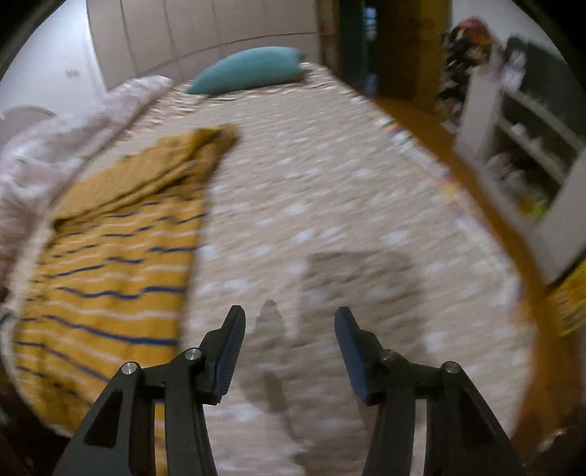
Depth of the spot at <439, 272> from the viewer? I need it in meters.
0.174 m
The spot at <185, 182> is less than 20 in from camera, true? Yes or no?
yes
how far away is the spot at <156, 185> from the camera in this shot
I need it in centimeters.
26.8 cm
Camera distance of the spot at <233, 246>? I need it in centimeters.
21.4 cm
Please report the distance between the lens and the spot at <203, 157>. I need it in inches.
11.6 in
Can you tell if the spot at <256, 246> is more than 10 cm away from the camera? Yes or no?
yes
